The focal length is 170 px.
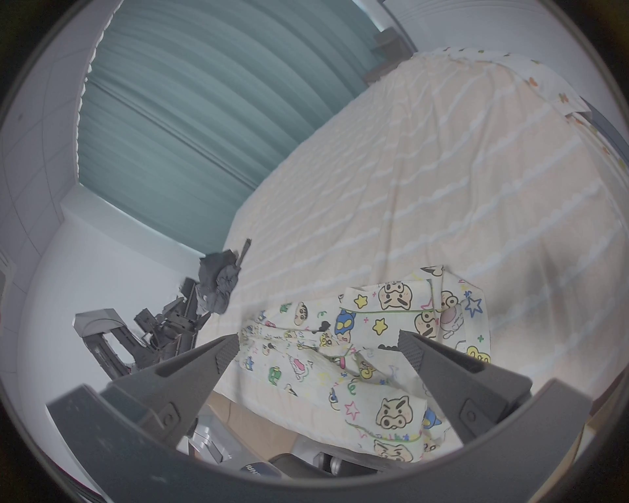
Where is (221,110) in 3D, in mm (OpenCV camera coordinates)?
(-768, -1165, 1033)

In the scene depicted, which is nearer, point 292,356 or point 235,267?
point 292,356

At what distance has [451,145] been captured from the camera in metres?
0.247

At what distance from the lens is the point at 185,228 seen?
1.985 meters

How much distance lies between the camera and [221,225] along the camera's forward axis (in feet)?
6.648

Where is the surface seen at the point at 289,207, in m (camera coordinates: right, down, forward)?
(-0.106, -0.191, 0.709)

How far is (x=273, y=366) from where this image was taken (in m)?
0.340

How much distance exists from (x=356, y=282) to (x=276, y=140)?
1.499 meters

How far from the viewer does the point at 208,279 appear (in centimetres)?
79.7

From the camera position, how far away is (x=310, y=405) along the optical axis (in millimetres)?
255

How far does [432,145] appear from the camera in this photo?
28.8 cm

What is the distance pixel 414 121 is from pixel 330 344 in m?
0.567

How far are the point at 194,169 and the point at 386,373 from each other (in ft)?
6.714

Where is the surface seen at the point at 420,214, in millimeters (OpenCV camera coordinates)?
(191, -67, 272)

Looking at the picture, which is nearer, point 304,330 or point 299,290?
point 304,330

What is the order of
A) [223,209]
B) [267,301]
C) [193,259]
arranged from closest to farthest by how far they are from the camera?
[267,301] → [223,209] → [193,259]

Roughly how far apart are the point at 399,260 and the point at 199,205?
2188mm

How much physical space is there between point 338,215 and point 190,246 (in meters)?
2.715

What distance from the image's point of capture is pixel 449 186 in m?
0.242

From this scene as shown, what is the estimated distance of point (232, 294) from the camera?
0.759 meters

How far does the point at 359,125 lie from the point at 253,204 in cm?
91.1

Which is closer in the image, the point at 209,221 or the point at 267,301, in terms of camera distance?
the point at 267,301

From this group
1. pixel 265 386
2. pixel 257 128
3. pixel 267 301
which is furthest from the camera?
pixel 257 128
